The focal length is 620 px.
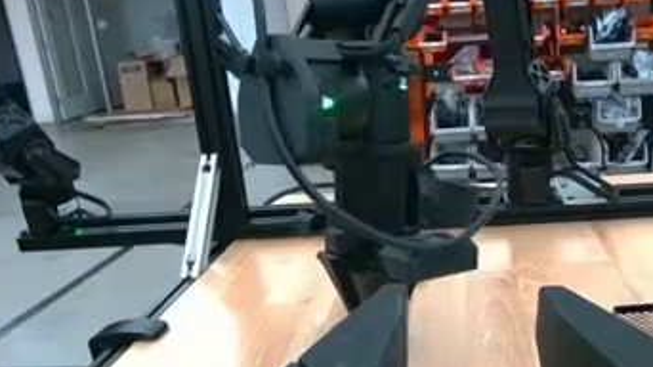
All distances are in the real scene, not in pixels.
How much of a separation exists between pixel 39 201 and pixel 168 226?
6.29 inches

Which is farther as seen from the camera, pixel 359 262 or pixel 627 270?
pixel 627 270

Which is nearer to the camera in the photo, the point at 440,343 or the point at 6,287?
the point at 440,343

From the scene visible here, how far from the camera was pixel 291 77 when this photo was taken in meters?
0.35

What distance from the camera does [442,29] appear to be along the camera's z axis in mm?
2452

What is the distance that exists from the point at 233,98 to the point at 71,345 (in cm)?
197.1

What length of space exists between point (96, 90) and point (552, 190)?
550.9cm

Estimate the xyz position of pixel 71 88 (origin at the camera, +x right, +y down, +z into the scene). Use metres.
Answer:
(-2.142, -0.805, 5.616)

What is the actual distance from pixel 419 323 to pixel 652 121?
2.12m

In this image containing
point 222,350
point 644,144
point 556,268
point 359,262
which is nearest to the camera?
point 359,262

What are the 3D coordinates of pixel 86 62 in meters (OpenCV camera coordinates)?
(-2.018, -1.037, 5.623)

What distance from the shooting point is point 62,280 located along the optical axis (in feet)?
10.05

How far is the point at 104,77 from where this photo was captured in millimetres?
5629

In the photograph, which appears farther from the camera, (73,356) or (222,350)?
(73,356)

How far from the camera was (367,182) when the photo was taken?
0.41m

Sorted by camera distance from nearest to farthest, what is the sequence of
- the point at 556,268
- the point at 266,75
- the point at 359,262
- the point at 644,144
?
1. the point at 266,75
2. the point at 359,262
3. the point at 556,268
4. the point at 644,144

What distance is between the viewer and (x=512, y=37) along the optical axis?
60.6 cm

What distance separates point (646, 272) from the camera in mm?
520

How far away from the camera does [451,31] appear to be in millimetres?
2441

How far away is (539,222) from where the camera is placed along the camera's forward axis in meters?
0.68

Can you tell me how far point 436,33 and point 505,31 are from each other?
192.4cm

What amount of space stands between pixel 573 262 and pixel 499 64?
21.7 cm

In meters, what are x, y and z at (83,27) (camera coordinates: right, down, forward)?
(-2.022, -1.315, 5.556)
